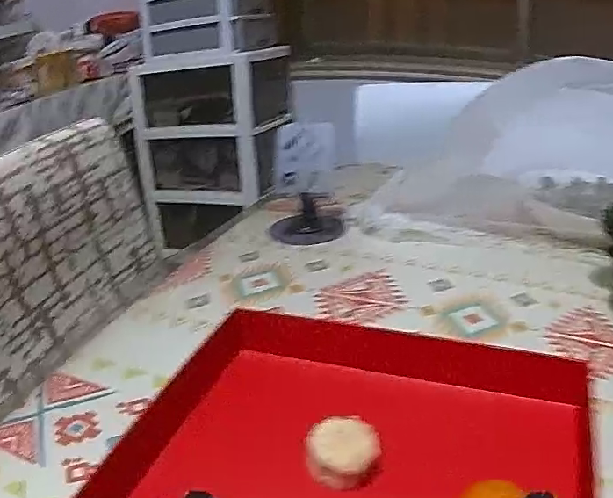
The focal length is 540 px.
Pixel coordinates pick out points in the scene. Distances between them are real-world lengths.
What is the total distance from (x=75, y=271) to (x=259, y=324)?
38.3 centimetres

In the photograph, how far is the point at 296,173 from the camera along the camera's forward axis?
0.535 meters

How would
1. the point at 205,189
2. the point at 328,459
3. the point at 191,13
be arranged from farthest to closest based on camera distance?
the point at 205,189 > the point at 191,13 > the point at 328,459

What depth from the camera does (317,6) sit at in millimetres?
1645

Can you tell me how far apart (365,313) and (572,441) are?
7.43 inches

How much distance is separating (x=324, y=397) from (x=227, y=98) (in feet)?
4.145

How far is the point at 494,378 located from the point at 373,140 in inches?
30.07

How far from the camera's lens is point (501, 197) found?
0.536m

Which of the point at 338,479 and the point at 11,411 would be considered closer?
the point at 338,479

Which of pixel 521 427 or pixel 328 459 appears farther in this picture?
pixel 521 427

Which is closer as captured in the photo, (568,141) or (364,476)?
(364,476)

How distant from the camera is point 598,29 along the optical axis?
4.248 feet

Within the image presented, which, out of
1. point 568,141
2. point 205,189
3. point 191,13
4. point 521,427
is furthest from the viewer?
point 205,189

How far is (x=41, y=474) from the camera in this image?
0.274 m

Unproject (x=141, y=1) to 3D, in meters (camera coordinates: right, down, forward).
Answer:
(-0.495, -0.750, 1.438)

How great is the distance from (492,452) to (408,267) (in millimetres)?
235

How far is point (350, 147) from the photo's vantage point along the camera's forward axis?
1669 mm

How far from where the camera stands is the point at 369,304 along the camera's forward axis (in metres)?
0.423

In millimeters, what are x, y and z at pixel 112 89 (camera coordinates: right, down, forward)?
(-572, -489, 1483)

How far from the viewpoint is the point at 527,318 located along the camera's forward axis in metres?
0.392

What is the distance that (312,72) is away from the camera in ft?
5.300

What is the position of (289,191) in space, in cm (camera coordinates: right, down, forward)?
(-1.7, -5.7, 53.4)

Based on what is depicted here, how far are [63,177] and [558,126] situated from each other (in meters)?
0.580
